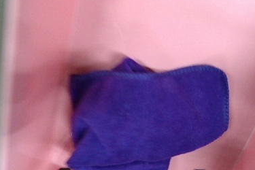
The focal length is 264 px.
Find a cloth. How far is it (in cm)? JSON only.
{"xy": [147, 119], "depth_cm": 26.5}
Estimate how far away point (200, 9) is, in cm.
24.7
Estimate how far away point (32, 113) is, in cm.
22.9
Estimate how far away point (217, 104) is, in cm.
27.7
